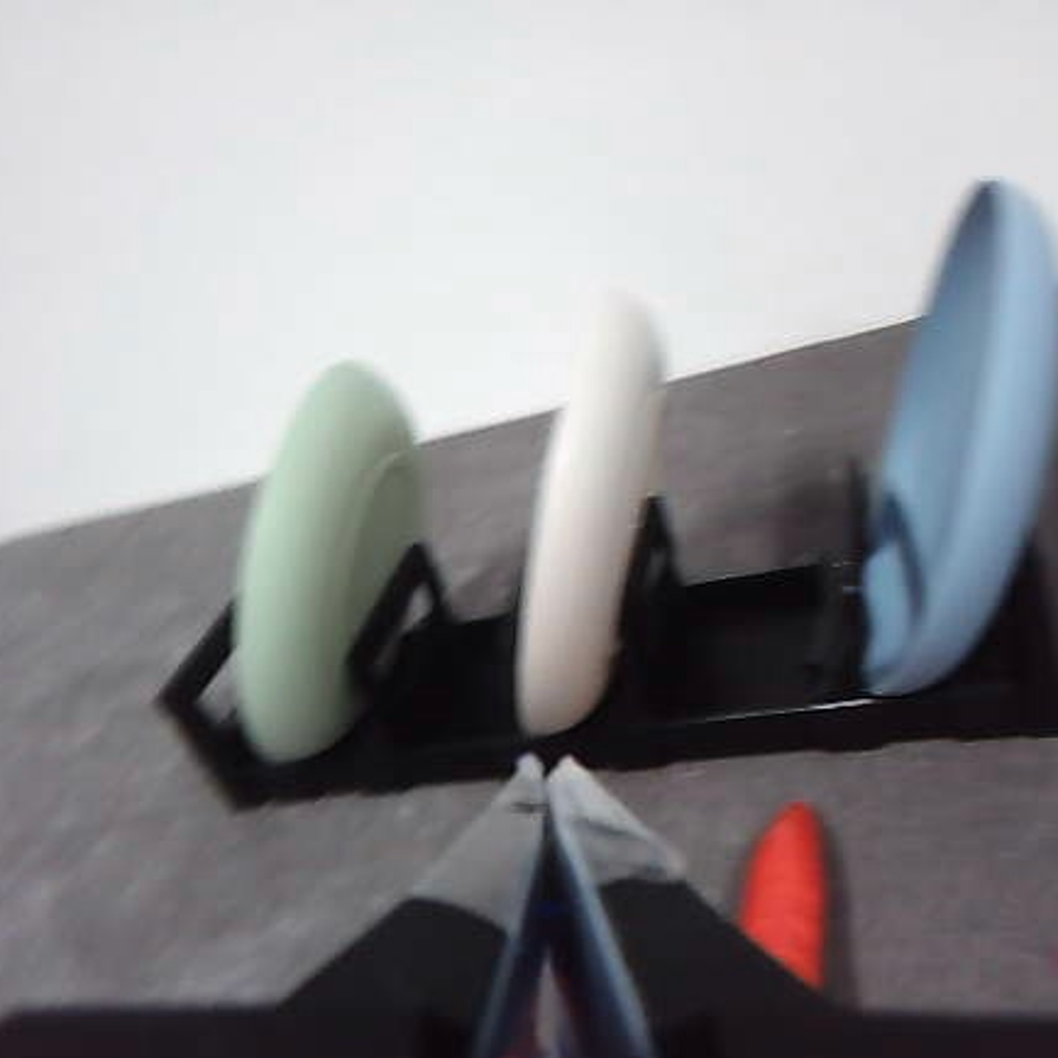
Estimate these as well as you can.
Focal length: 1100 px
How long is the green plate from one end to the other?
roughly 0.174m
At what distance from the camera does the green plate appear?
roughly 0.460m
